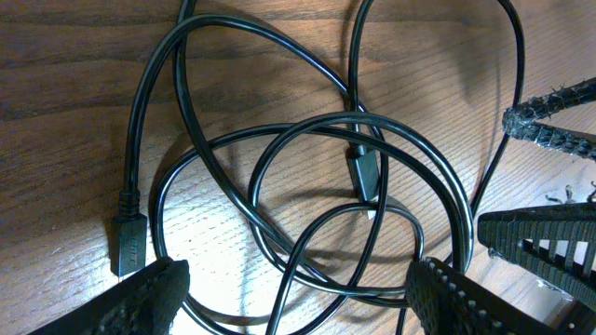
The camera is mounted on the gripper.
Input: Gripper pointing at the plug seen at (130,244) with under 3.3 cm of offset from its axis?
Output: no
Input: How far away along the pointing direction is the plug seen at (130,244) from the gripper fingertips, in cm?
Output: approximately 1.5 cm
